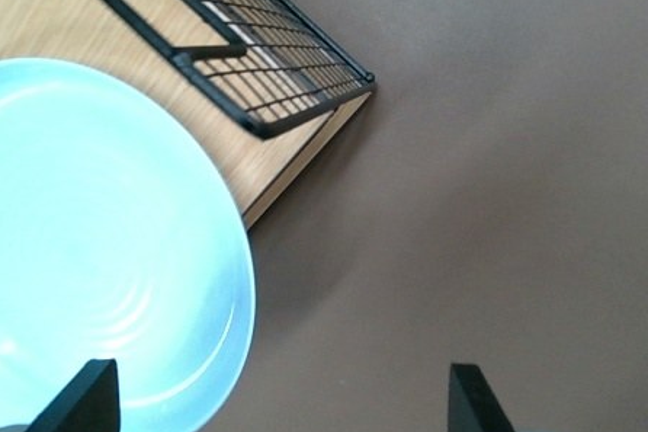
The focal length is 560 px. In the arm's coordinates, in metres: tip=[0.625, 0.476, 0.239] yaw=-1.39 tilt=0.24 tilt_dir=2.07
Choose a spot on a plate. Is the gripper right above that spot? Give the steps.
Plate: pixel (58, 227)
Going straight down, the gripper lands at: (385, 190)
Offset right in the picture: about -0.134 m
Offset up in the picture: about 0.016 m (measured parallel to the ground, though from here the point appears below the landing spot)
Picture right, in the arm's axes = (cos(yaw), sin(yaw)) = (cos(-1.39), sin(-1.39)) = (0.180, -0.984)
Picture up, in the arm's axes = (-sin(yaw), cos(yaw)) = (0.984, 0.180)
Move = offset right * picture right + offset up * picture up = -0.134 * (0.180, -0.984) + 0.016 * (0.984, 0.180) = (-0.008, 0.135) m
Goal = tip + move = (0.625, 0.476) + (-0.008, 0.135) = (0.617, 0.611) m
Distance to move = sqrt((-0.008)^2 + 0.135^2) = 0.135 m
Lined up (within 0.02 m)? 0.135 >= 0.02, so no
